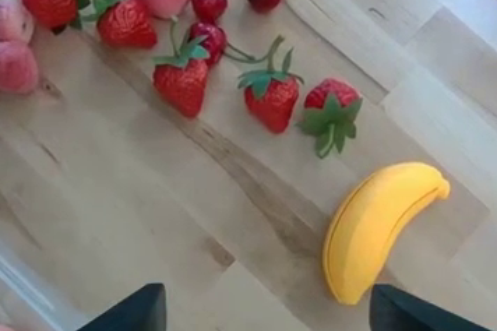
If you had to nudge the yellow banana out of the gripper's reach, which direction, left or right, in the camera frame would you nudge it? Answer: right
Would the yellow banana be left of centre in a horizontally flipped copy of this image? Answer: yes
